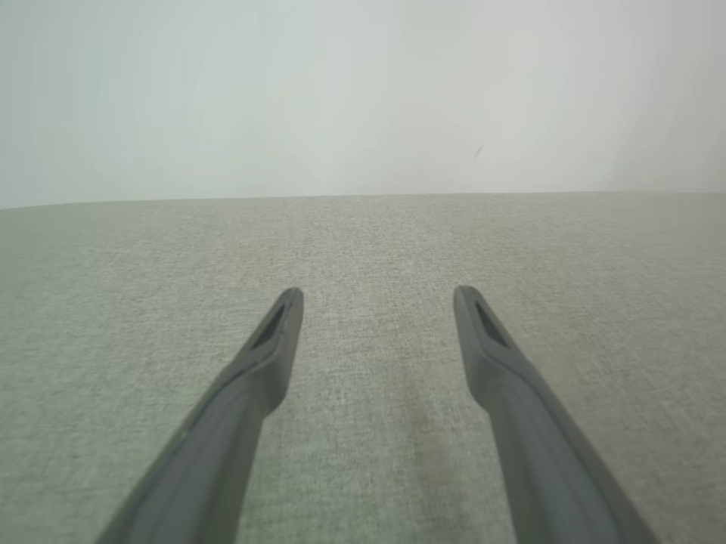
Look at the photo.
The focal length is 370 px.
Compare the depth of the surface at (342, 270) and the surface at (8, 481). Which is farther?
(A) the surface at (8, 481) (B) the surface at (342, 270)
B
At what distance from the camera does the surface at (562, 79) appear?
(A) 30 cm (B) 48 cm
B
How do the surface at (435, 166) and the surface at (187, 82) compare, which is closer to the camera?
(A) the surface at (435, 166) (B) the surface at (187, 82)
B
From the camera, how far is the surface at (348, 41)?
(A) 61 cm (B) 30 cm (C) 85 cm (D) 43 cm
D
